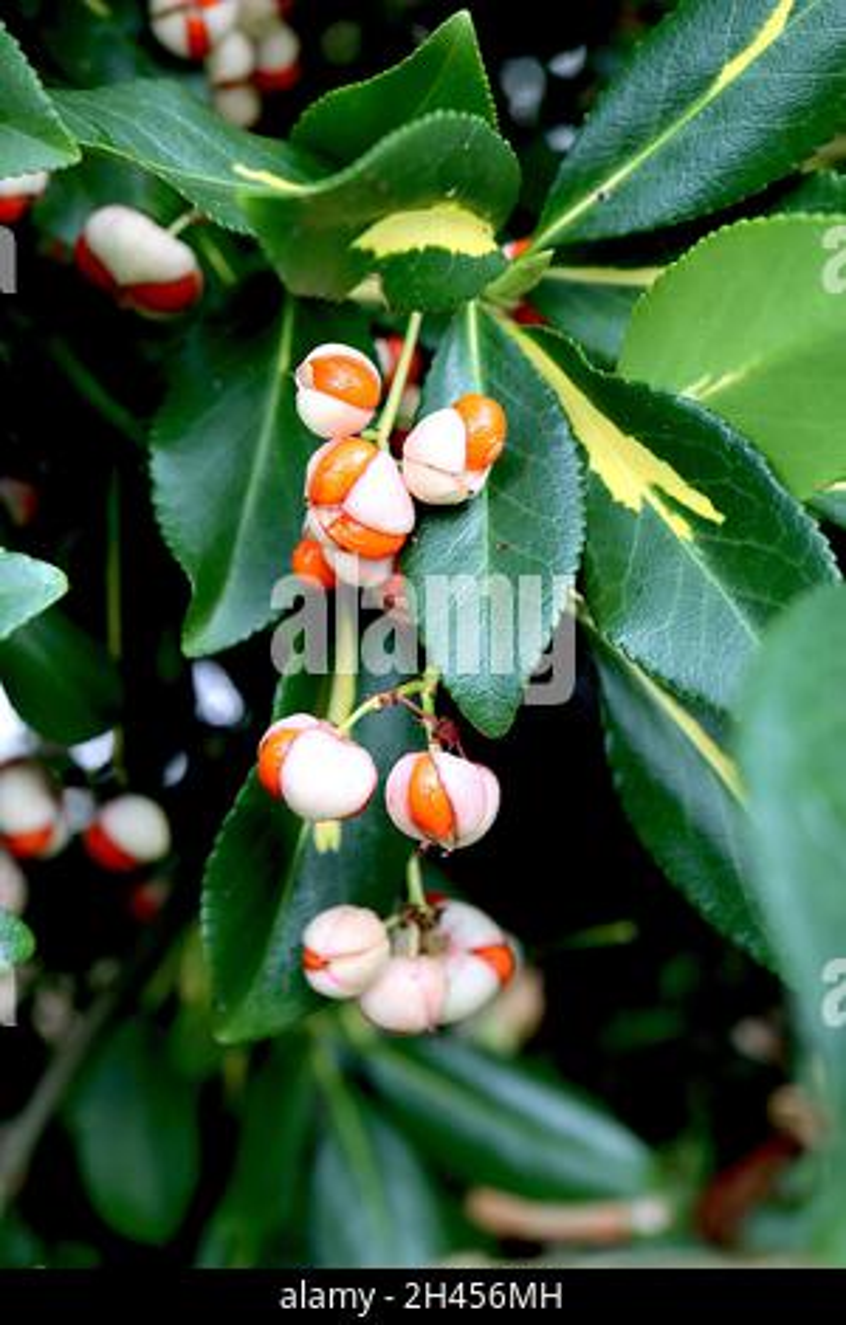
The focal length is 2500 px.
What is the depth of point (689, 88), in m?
0.219
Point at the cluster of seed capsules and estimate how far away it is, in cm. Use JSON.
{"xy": [342, 768], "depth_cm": 20.1}
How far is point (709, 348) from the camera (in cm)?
20.6
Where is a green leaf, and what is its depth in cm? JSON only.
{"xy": [500, 531], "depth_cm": 20.4}
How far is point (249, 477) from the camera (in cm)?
22.7
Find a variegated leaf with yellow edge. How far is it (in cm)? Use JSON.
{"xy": [678, 525], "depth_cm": 20.4}
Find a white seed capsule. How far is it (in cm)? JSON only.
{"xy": [139, 260], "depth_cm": 22.8}
